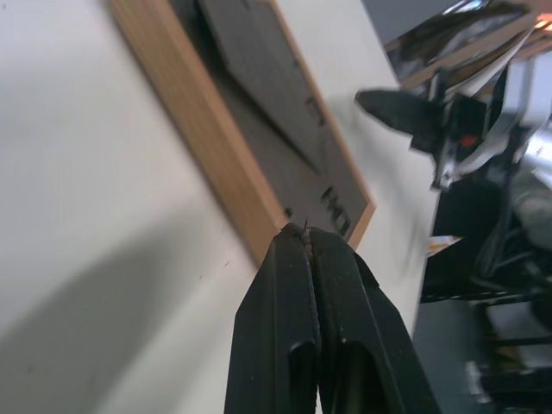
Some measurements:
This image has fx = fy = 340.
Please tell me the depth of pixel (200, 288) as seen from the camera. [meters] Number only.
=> 0.143
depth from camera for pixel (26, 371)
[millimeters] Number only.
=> 92
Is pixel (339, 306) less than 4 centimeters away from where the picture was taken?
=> Nope
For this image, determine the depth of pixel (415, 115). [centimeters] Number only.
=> 28.6
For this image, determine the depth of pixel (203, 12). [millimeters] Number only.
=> 150
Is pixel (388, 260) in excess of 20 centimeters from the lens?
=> Yep
